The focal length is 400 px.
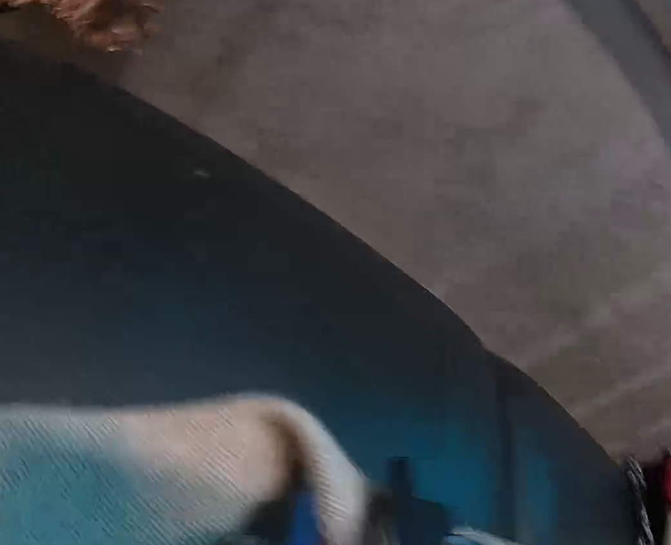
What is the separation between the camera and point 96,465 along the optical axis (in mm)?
75

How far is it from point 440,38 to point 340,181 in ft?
0.52

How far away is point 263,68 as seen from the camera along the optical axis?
0.951ft

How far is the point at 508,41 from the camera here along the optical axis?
0.25 m

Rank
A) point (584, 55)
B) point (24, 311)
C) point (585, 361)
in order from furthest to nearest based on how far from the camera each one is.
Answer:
point (585, 361), point (584, 55), point (24, 311)

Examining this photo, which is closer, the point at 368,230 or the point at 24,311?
the point at 24,311

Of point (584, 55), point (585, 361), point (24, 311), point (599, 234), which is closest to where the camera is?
point (24, 311)

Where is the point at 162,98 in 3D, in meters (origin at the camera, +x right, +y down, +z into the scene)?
(-0.150, -0.161, 0.306)

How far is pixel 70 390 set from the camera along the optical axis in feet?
0.30

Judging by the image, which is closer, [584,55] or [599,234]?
[584,55]

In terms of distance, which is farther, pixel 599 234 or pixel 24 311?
pixel 599 234

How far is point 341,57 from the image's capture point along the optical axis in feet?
0.92

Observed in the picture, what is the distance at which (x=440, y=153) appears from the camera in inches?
12.88

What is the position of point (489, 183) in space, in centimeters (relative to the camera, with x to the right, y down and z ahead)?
(13.7, -8.6, 34.0)

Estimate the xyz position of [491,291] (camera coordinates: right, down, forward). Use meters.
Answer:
(0.175, 0.017, 0.426)

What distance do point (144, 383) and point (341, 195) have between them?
11.44 inches

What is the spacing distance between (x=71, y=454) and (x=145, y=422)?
2.2 centimetres

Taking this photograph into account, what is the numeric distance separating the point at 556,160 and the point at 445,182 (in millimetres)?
106

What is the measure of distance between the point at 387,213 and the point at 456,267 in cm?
9.8

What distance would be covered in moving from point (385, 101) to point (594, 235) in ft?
0.82

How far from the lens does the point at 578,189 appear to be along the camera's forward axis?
0.32 m

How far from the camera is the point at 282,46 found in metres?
0.28

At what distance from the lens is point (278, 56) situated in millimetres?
281
